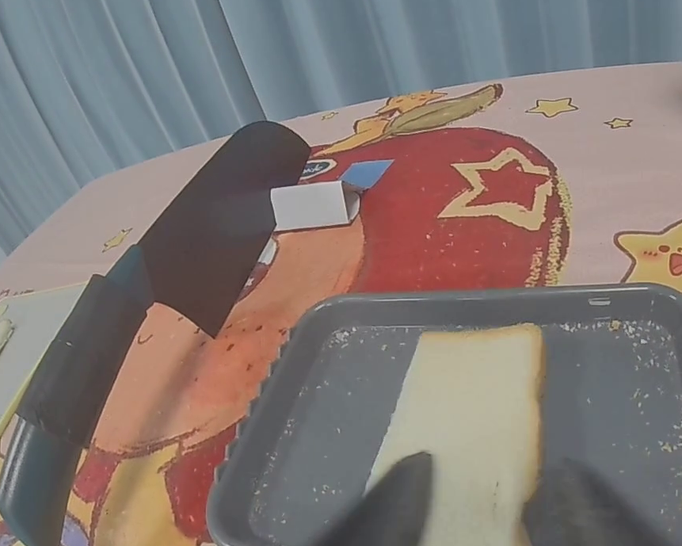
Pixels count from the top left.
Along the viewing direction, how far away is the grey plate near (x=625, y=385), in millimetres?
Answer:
About 106 millimetres from the camera.
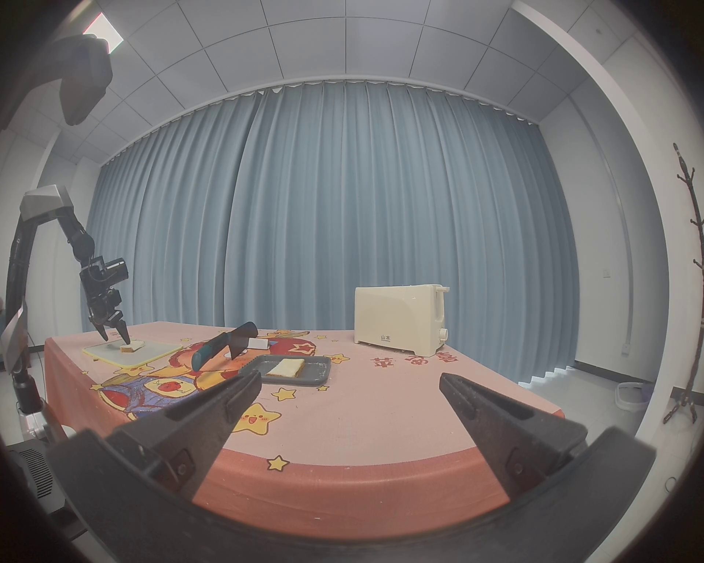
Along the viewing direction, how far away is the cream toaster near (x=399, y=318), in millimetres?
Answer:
About 434 millimetres from the camera.
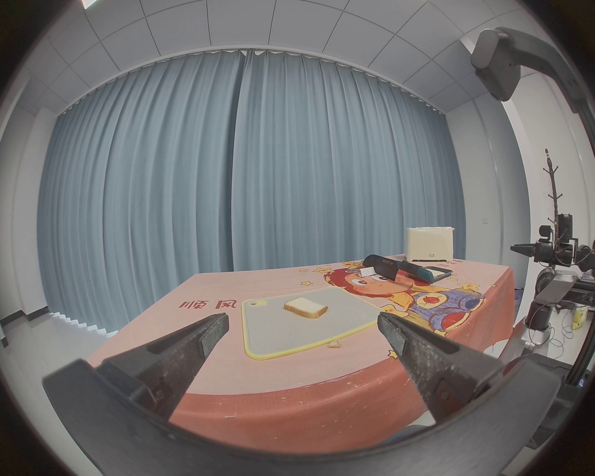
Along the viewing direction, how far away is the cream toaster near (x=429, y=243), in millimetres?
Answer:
About 615 millimetres from the camera.
